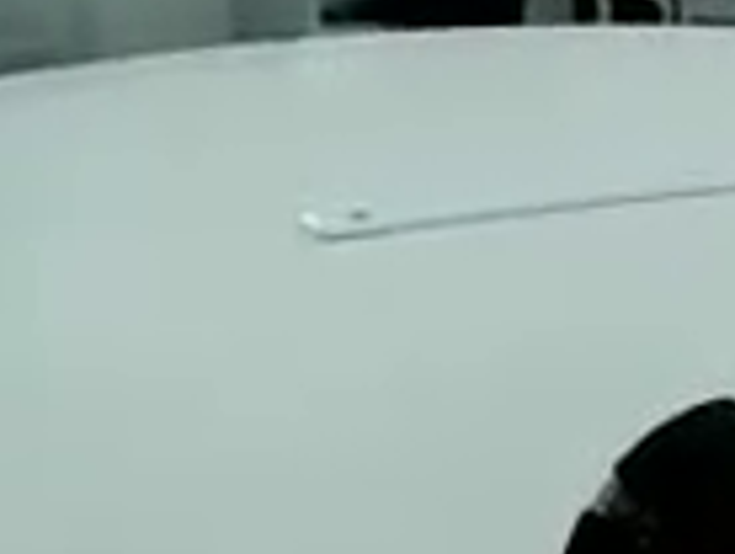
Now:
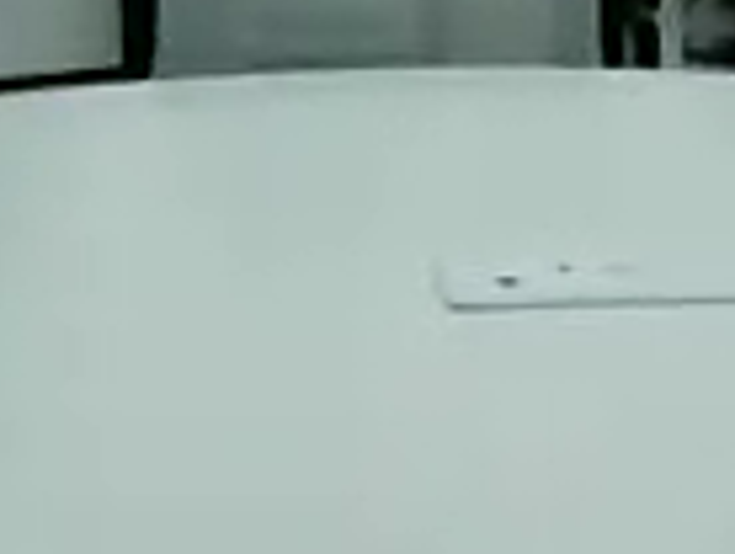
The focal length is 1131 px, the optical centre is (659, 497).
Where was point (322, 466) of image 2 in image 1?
[311, 358]
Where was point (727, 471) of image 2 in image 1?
[606, 323]
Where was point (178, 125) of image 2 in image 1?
out of view
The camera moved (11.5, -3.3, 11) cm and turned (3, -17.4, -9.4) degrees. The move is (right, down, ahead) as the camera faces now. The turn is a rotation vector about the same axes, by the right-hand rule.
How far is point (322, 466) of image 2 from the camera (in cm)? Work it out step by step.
Match in image 1: (311, 358)
Lens distortion: too large to triangulate
Depth by eye ~ 35.4 cm
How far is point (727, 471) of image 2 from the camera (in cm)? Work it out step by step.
Match in image 1: (606, 323)
Lens distortion: small
With the camera's turn undone = (606, 323) rotated by (-3, 17.4, 9.4) degrees = (979, 401)
Parallax in x = 979 - 727 = 252 px
Pixels from centre = 979 - 659 = 320 px
Depth = (focal length * move right - pixels from centre * move ahead) / parallax = (1131 * 11.5 - 320 * 11) / 252 = (13006.5 - 3520) / 252 = 9486.5 / 252 = 37.6 cm
